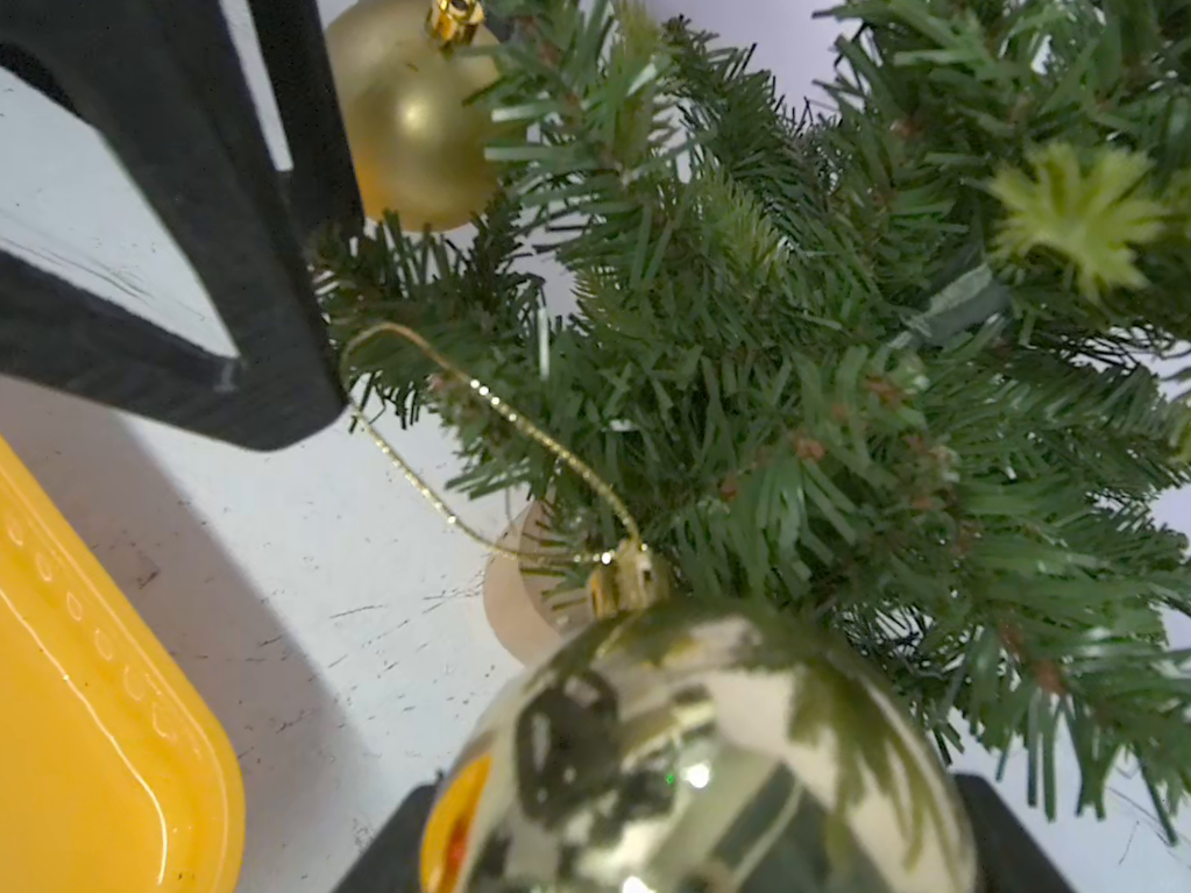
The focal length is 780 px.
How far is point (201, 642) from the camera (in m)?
0.295
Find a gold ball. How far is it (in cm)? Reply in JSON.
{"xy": [419, 128], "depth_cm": 18.9}
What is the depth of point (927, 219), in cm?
17.3
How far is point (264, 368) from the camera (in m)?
0.104
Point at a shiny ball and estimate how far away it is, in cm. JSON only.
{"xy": [699, 876], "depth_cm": 6.4}
